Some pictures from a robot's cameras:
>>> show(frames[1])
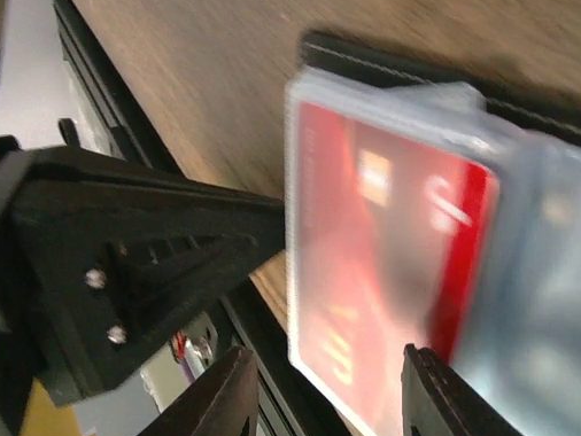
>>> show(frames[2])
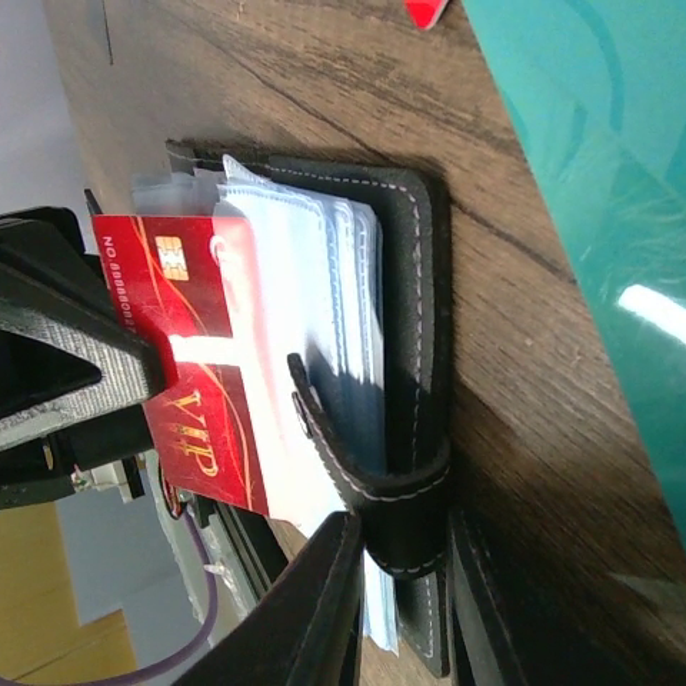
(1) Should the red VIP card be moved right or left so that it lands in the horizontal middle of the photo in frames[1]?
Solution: Left.
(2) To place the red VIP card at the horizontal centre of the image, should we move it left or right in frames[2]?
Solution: Right.
